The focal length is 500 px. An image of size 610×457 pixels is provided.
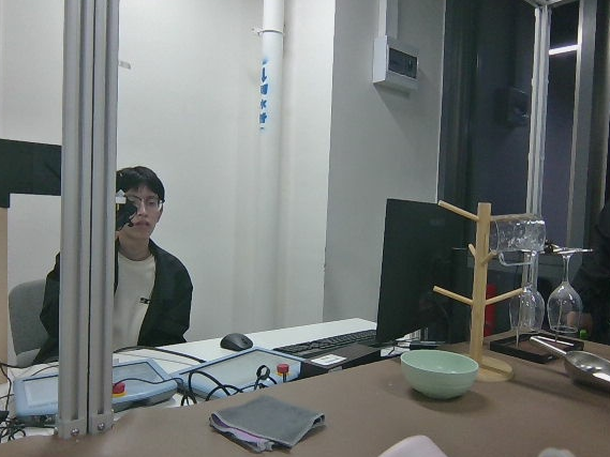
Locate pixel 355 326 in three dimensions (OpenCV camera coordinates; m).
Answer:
(0.183, 0.357, 1.794)

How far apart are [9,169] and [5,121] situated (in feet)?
4.560

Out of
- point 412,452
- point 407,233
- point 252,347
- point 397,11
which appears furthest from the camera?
point 397,11

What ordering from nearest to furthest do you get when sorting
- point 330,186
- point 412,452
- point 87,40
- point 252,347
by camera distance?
point 412,452, point 87,40, point 252,347, point 330,186

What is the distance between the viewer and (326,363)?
1.135m

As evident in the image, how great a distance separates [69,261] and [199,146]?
2290mm

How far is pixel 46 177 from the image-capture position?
3.860 feet

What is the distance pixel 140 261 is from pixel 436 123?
2.304m

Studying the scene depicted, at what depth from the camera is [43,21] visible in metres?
2.357

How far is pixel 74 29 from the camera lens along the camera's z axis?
2.088 ft

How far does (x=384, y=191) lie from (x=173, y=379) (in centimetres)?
203.6

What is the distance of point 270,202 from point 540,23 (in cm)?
173.9

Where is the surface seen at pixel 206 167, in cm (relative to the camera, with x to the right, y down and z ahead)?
(-56.5, -35.0, 288.9)

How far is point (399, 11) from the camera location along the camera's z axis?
2.928m

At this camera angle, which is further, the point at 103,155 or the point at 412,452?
the point at 103,155

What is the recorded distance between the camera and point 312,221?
2701mm

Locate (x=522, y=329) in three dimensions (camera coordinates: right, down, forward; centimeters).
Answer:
(51.2, 23.7, 115.6)

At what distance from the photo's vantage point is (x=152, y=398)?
1.015 m

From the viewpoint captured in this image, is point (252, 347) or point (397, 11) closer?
point (252, 347)

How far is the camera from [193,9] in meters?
2.772

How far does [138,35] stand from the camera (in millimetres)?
2604

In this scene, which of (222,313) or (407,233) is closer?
(407,233)

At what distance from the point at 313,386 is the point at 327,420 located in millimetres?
142
